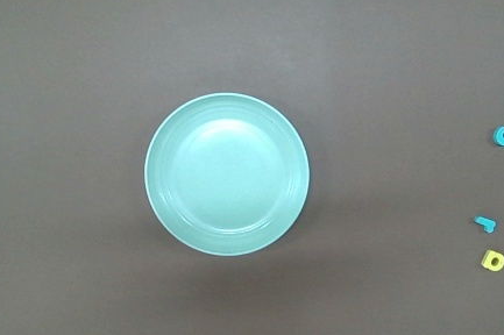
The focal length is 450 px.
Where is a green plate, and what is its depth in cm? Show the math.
Position in the image: (226, 161)
Endpoints: (144, 174), (309, 174)
Span in pixels = 309 - 144 = 165 px
Real span: about 19.8 cm
Depth = focal length * real span / span in pixels = 450 * 19.8 / 165 = 54.0 cm
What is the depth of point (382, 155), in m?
0.566
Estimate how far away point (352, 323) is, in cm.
59.5
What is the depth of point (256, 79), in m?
0.554
